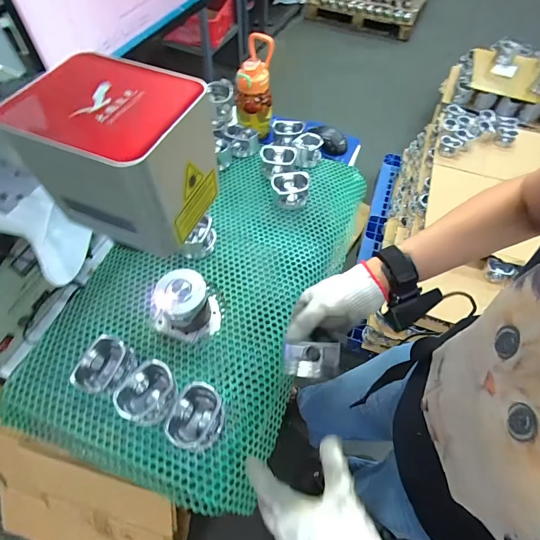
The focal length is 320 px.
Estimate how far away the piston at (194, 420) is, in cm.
43.0
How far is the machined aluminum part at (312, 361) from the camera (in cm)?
39.8
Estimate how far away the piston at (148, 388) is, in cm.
44.1
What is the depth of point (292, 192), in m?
0.654
